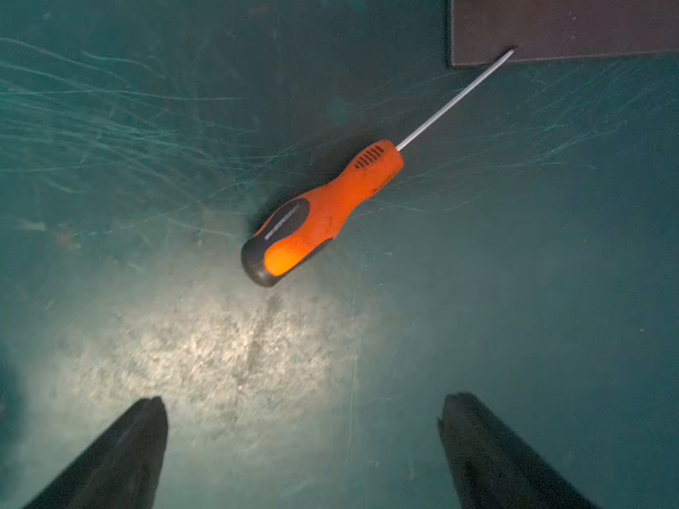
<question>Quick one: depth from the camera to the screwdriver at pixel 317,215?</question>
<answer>Approximately 6.1 inches.</answer>
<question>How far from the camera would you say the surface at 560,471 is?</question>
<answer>Approximately 9.3 inches.</answer>
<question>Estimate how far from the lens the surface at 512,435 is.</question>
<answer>Approximately 3.4 inches.</answer>
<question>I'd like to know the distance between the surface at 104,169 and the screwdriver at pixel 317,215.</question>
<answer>Approximately 4.1 inches.</answer>
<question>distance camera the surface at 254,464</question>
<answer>Approximately 7.9 inches.</answer>
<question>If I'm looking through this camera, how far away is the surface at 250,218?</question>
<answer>Approximately 6.7 inches.</answer>
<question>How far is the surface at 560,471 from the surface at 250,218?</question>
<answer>Approximately 9.1 inches.</answer>
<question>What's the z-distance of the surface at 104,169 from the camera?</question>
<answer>Approximately 6.0 inches.</answer>
